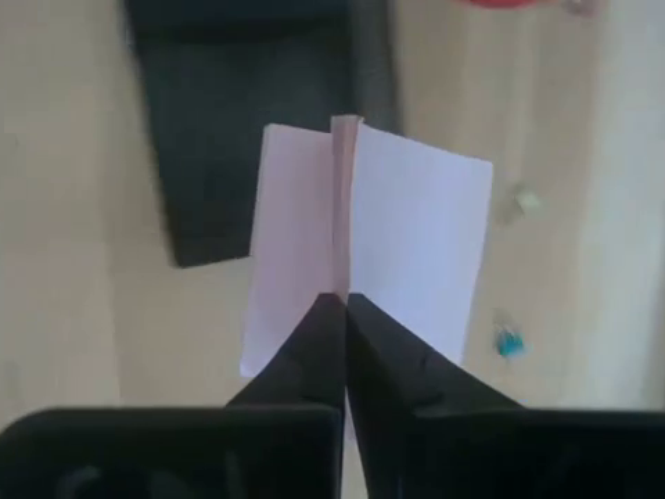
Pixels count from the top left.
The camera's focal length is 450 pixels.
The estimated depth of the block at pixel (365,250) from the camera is 125 millimeters.
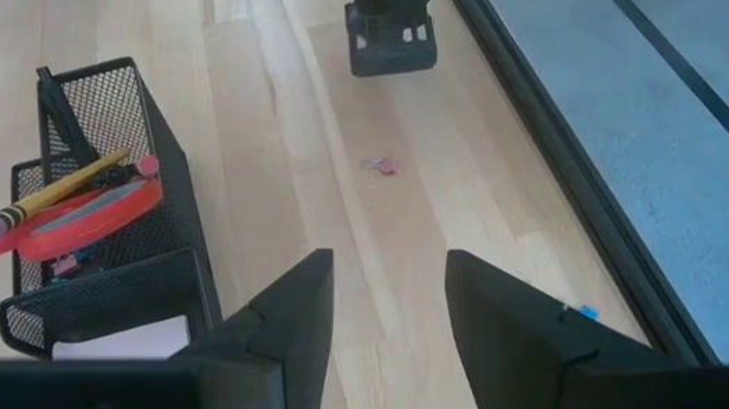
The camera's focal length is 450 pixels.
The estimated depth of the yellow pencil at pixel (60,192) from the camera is 182 millimeters.
